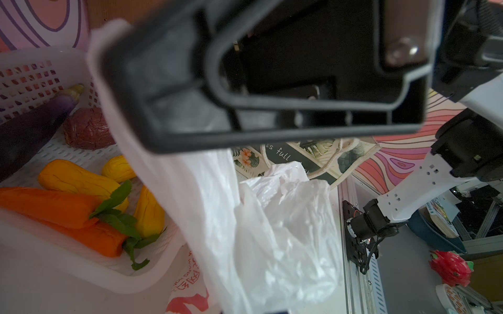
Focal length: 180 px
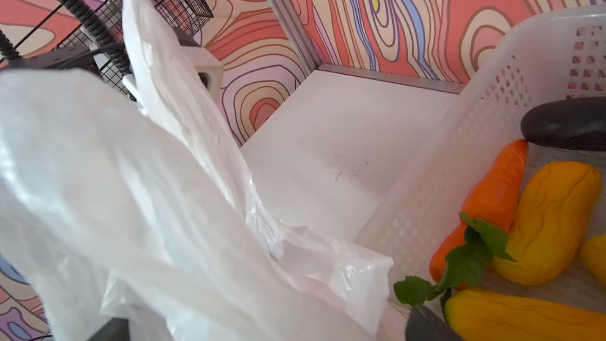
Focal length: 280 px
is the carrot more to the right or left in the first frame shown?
left
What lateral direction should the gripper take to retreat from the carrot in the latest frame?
left
